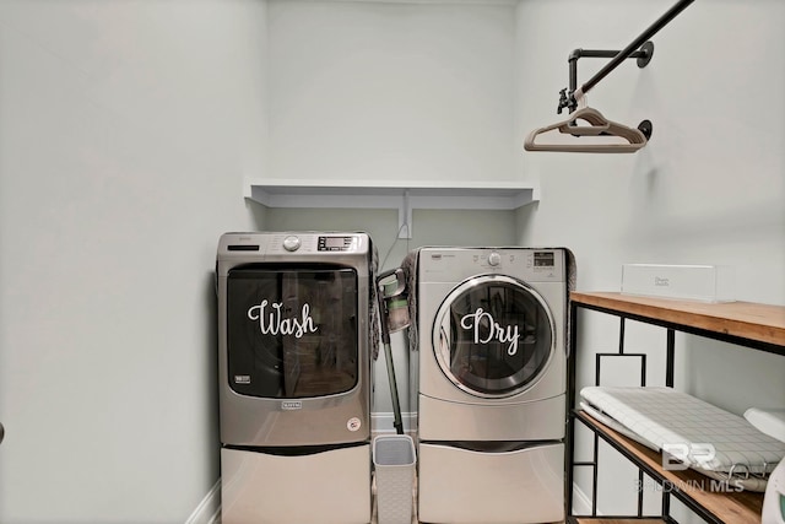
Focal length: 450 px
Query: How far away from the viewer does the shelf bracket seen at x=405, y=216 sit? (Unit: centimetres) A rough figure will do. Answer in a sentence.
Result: Looking through the camera, the shelf bracket seen at x=405, y=216 is about 268 centimetres away.
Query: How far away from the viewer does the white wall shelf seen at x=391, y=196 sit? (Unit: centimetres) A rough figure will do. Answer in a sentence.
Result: Looking through the camera, the white wall shelf seen at x=391, y=196 is about 267 centimetres away.
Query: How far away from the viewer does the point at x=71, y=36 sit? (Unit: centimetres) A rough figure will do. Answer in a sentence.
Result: Looking through the camera, the point at x=71, y=36 is about 121 centimetres away.
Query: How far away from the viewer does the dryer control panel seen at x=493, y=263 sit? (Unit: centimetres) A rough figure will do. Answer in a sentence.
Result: Looking through the camera, the dryer control panel seen at x=493, y=263 is about 184 centimetres away.
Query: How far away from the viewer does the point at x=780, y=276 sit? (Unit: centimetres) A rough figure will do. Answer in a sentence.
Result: Looking through the camera, the point at x=780, y=276 is about 113 centimetres away.
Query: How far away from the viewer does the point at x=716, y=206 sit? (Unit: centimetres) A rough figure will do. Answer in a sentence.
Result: Looking through the camera, the point at x=716, y=206 is about 129 centimetres away.
